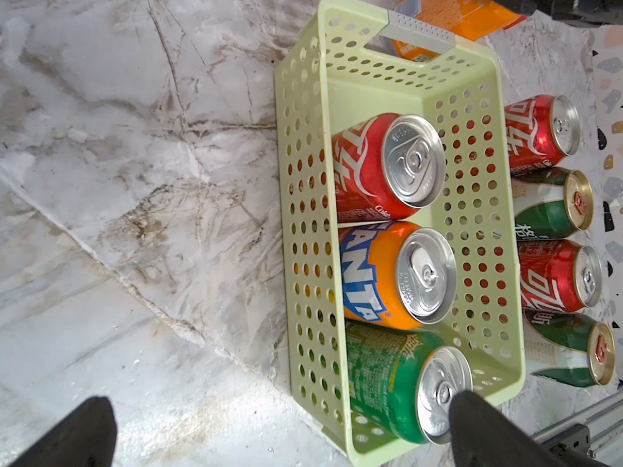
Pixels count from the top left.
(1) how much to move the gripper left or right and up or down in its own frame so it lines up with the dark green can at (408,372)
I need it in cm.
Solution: You'd move 7.6 centimeters right and 8.4 centimeters down.
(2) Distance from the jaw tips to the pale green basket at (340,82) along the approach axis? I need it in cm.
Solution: Around 28.8 centimeters to go.
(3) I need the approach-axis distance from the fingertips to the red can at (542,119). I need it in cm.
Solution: 25.4 centimeters forward.
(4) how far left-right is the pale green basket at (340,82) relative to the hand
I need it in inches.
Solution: About 2.2 inches right.
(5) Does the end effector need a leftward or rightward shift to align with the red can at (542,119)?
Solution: For the red can at (542,119), it's right.
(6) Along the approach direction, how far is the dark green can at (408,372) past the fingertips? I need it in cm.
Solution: 8.3 centimeters forward.
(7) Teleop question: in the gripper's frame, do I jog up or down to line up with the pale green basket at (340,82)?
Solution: You'd move up.
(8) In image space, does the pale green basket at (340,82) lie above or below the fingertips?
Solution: The pale green basket at (340,82) appears above the fingertips in the picture.
